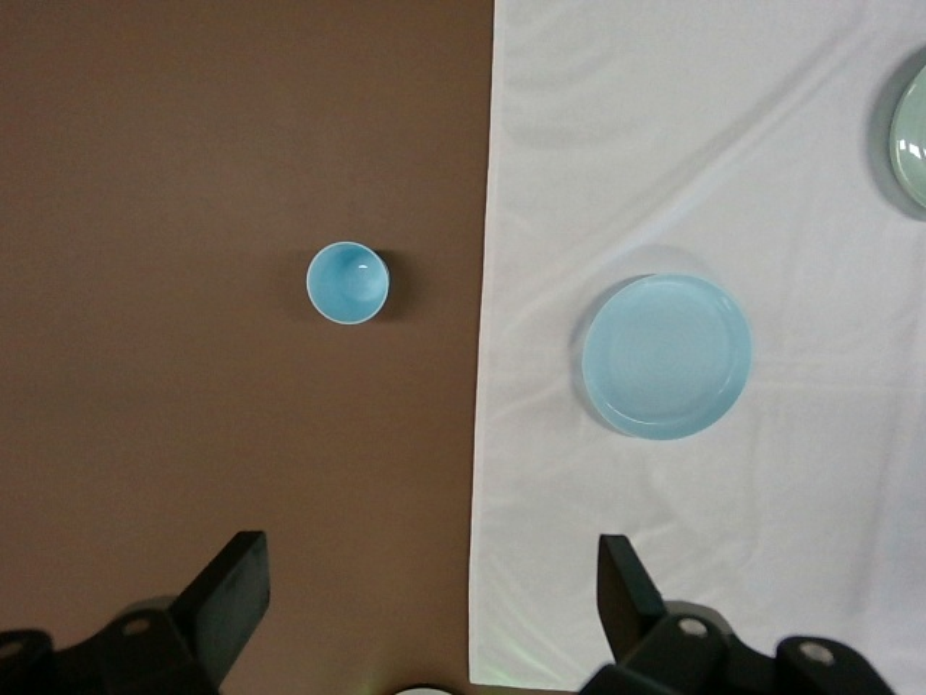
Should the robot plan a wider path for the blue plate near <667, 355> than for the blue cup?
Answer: yes
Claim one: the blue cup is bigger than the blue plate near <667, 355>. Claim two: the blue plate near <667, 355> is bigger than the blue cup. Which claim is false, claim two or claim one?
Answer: claim one
